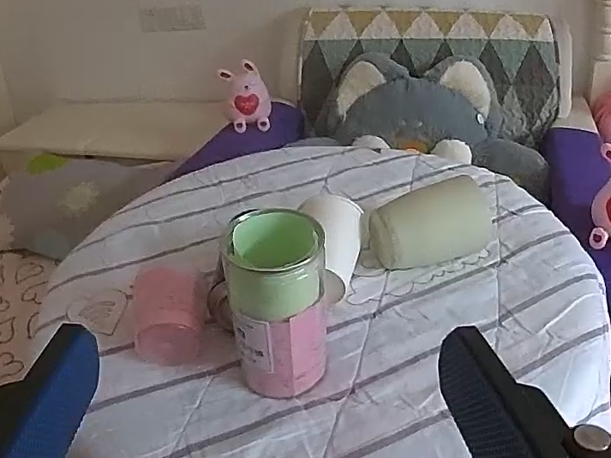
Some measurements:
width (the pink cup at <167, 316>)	0.06 m
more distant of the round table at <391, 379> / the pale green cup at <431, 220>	The pale green cup
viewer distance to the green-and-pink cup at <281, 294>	0.33 m
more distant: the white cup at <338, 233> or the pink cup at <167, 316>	The white cup
